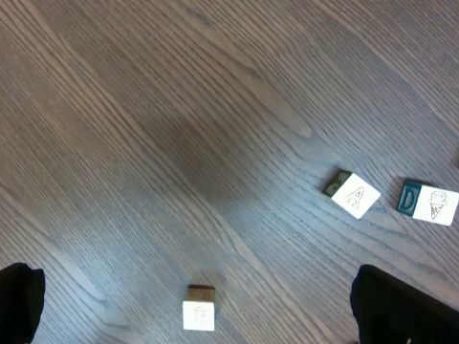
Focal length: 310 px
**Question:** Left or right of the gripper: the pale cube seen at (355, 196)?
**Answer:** right

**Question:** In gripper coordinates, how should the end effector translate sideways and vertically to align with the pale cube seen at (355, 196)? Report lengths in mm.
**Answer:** right 151 mm, then down 66 mm

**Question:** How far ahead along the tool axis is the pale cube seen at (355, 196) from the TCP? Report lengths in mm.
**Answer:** 166 mm

